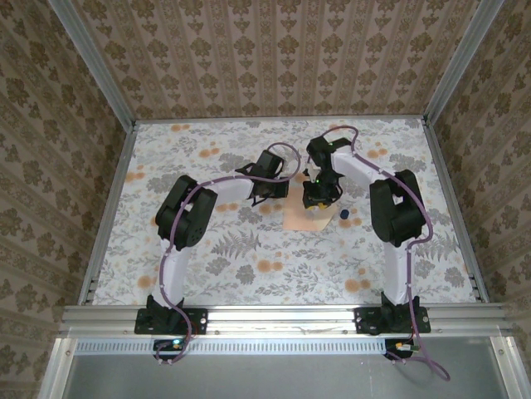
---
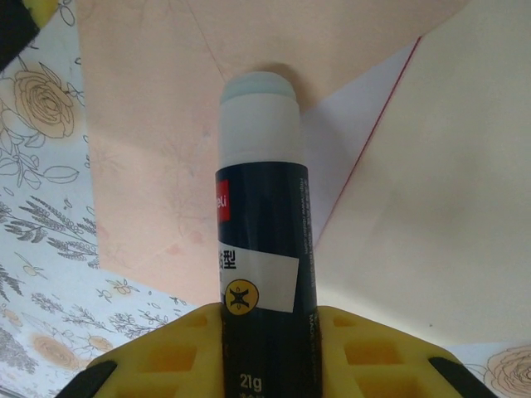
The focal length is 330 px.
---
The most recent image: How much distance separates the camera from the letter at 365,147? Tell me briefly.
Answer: Roughly 4 in from the viewpoint.
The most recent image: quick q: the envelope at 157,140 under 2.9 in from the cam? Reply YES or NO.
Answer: NO.
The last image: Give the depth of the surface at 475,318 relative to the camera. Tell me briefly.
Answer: It's roughly 5 in from the lens.
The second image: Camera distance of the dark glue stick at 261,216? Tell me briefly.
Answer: The dark glue stick at 261,216 sits about 3 in away.
